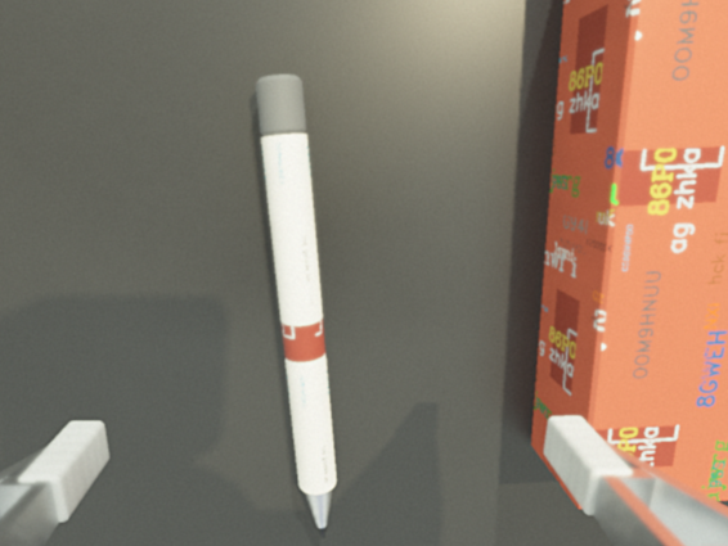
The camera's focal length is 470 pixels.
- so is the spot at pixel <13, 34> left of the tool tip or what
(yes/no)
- Yes.
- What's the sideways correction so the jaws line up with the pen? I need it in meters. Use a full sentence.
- To line the gripper up with the pen, it needs to move 0.007 m to the left.
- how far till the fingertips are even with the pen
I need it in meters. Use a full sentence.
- The gripper's remaining advance to be level with the pen is 0.032 m.
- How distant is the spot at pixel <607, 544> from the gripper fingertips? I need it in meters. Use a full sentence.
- The Euclidean distance from the gripper fingertips to the spot at pixel <607, 544> is 0.118 m.
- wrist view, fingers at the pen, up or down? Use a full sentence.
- To aim directly at the pen, the end effector must shift, in its own camera frame, up.
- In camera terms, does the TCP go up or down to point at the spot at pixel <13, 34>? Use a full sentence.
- From the wrist cam's viewpoint, getting the tool on the spot at pixel <13, 34> means going up.
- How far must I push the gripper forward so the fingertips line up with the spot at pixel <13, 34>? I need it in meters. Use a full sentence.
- The approach-axis offset between the TCP and the spot at pixel <13, 34> is 0.043 m.
